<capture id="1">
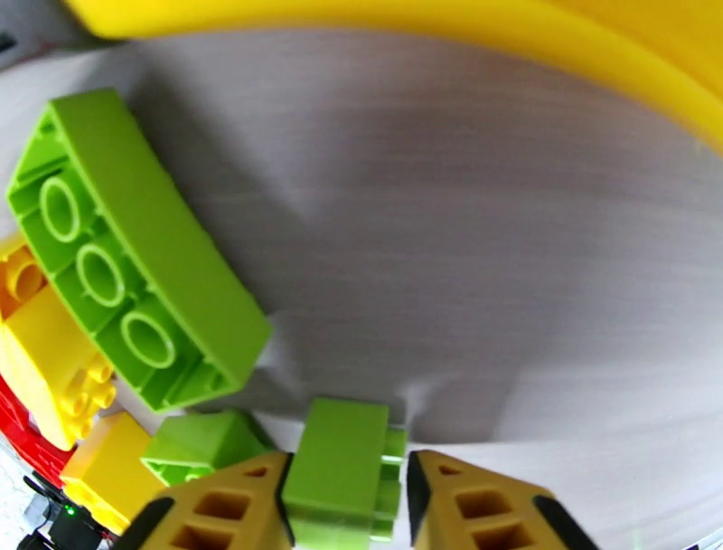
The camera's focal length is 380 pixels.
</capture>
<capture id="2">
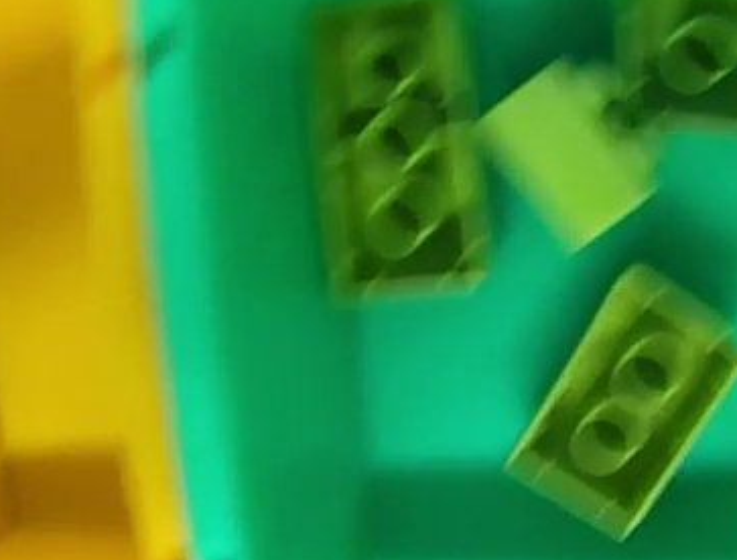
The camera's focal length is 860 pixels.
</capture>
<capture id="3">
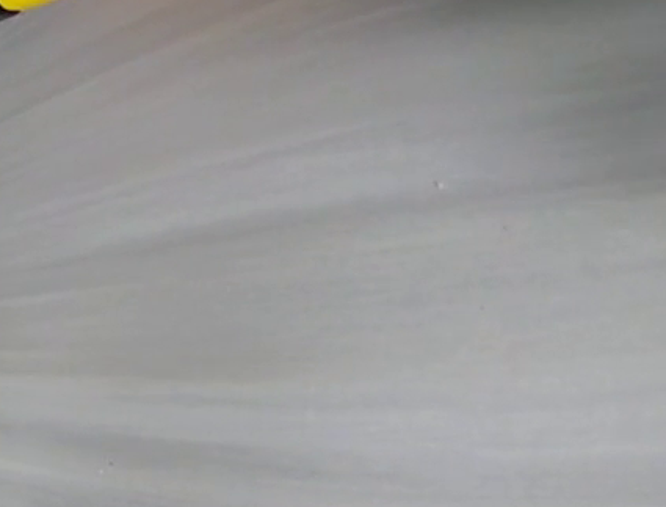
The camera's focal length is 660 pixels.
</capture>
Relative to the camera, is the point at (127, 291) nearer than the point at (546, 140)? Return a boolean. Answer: False
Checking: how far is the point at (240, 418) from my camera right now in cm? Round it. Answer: 24
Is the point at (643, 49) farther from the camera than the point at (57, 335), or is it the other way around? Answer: point at (57, 335)
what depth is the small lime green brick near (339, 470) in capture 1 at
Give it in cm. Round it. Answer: 7
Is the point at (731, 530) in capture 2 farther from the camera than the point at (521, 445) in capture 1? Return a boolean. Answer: True
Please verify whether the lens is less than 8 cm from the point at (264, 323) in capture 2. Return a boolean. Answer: False
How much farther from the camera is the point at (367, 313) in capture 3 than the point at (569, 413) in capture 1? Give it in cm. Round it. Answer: 12
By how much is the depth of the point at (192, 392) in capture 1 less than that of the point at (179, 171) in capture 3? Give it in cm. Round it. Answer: 15
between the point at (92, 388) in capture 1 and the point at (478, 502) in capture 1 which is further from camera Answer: point at (92, 388) in capture 1
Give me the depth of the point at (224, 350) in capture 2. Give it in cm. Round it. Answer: 14
